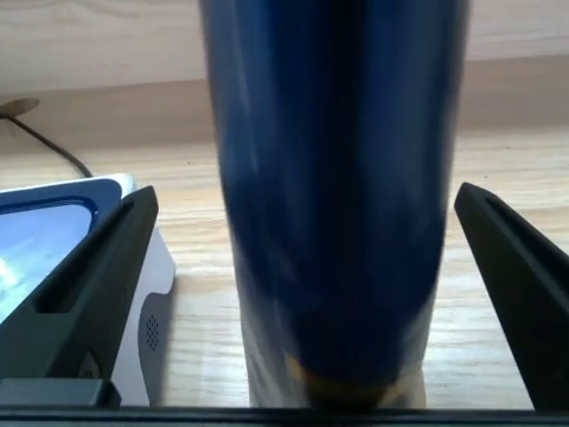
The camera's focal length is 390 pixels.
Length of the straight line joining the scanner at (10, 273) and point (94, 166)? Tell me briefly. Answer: It's about 19.2 centimeters.
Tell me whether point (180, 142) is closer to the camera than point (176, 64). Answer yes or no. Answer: yes
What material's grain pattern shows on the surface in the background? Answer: Wood
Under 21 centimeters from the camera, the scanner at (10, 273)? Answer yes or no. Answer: yes
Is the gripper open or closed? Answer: It's open
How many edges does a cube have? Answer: Twelve edges
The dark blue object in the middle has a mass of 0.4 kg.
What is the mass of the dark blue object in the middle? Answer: The dark blue object has a mass of 0.4 kg.
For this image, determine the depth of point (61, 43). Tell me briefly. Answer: About 40.7 centimeters.
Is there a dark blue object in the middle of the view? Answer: Yes, there is
